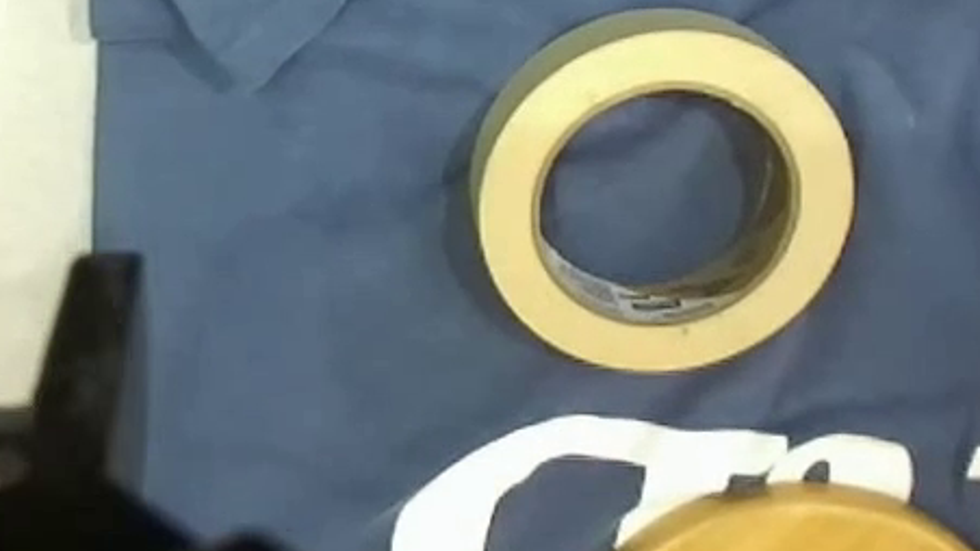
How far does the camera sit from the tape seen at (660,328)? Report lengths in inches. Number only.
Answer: 19.7
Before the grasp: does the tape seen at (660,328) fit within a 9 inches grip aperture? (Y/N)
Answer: Y
